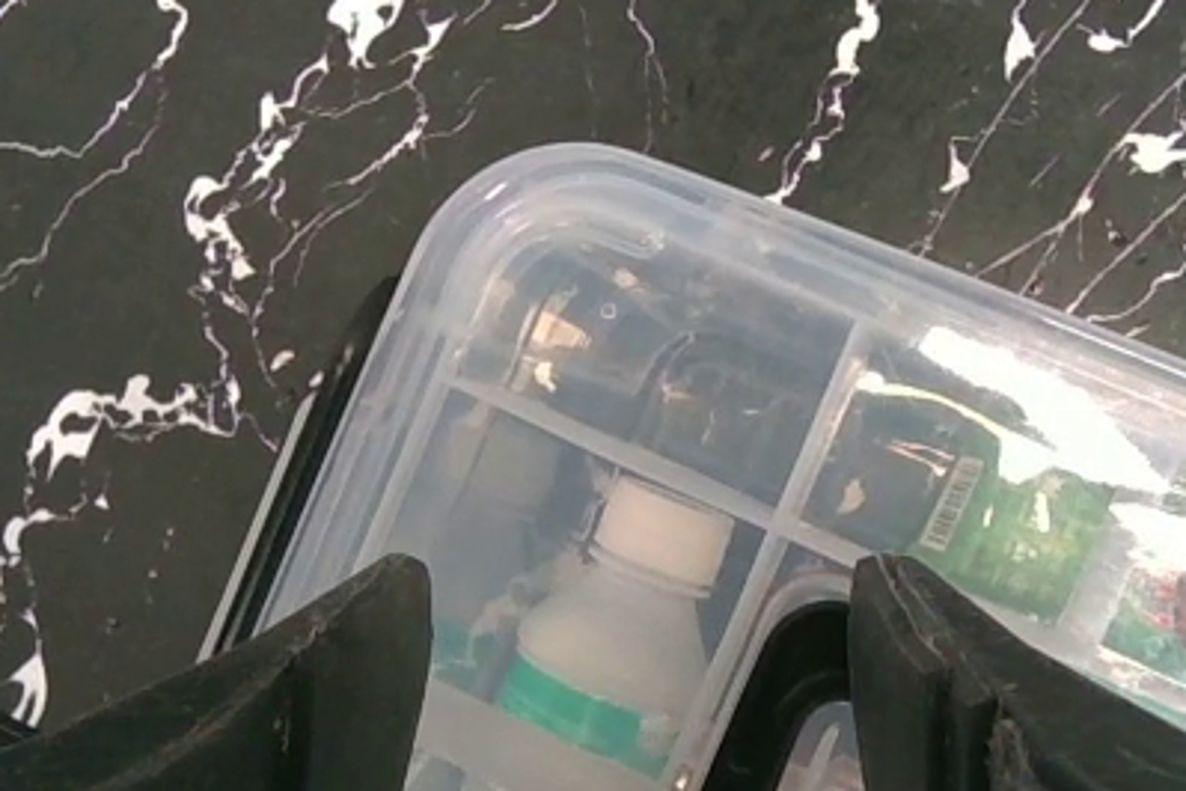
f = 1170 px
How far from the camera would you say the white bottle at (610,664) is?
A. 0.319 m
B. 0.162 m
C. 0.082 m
B

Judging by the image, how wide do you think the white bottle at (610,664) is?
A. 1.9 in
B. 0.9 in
B

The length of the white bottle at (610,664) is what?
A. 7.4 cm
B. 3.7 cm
B

